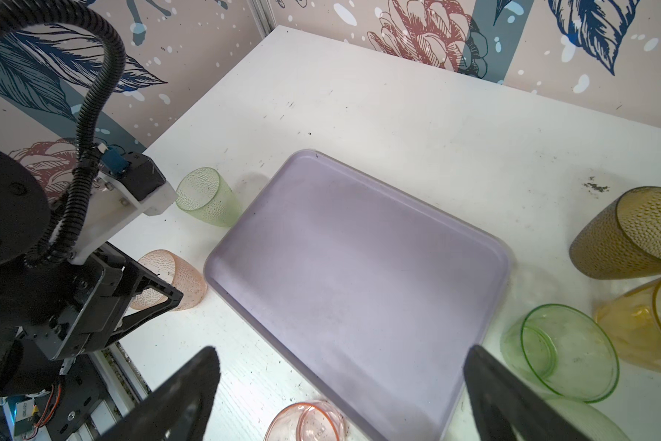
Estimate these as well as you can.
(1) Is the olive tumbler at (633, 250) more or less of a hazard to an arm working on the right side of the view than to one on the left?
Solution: More.
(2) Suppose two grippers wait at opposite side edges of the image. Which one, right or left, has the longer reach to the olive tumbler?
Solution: Left.
